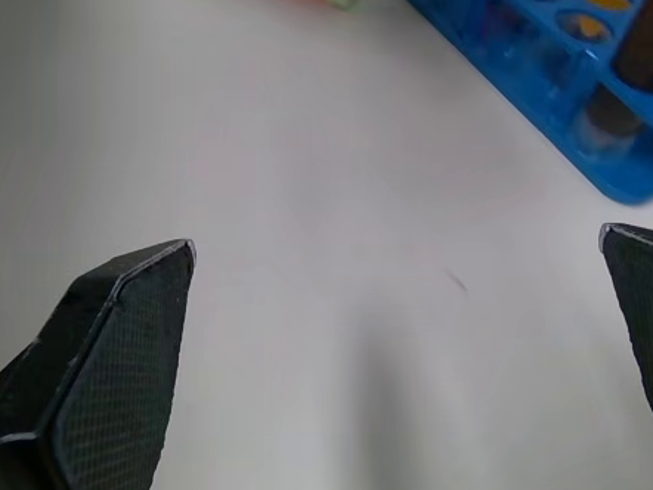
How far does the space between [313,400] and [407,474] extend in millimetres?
35

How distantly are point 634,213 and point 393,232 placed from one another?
11.1cm

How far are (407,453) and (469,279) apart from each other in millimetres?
69

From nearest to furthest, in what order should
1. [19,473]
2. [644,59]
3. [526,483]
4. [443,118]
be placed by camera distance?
[19,473]
[526,483]
[644,59]
[443,118]

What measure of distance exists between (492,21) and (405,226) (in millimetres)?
132

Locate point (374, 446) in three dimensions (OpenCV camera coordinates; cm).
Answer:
(1.4, 6.0, 17.6)

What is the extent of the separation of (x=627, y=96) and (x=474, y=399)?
13.6 centimetres

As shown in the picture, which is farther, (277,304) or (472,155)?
(472,155)

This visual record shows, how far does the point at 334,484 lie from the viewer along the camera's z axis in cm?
16.9

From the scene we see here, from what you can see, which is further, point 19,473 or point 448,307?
point 448,307

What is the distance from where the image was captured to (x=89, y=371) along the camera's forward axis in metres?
0.063

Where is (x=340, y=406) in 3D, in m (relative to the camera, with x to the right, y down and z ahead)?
(0.004, 0.050, 0.183)

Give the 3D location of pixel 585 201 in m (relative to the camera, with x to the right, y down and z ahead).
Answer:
(0.112, -0.019, 0.250)

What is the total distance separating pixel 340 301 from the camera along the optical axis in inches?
8.03

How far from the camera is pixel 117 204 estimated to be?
0.714ft

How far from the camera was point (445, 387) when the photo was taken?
0.622 feet

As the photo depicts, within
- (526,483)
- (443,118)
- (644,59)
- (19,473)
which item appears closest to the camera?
(19,473)

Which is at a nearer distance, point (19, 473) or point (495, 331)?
point (19, 473)

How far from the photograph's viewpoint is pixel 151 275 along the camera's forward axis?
82 millimetres

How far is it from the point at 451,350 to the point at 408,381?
0.019m

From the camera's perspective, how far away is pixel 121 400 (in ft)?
0.232

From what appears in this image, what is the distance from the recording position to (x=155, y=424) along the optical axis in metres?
0.082

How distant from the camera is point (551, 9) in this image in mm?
260
